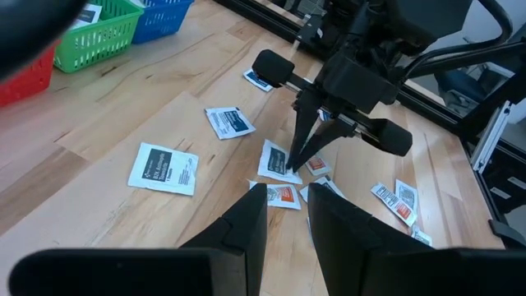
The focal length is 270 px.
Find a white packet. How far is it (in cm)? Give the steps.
Position in the image: (165, 167)
Opposite edges: (134, 164), (195, 173)
Span in pixels = √((195 - 134)² + (173 - 164)²) = 62 px
True span ≈ 5.6 cm
Distance = focal length × true span / span in pixels = 270 × 5.6 / 62 = 24.4 cm
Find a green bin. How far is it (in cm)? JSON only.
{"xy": [97, 41], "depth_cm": 28.3}
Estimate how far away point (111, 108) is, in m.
0.277
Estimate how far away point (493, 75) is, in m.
2.239
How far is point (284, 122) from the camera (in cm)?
37.5
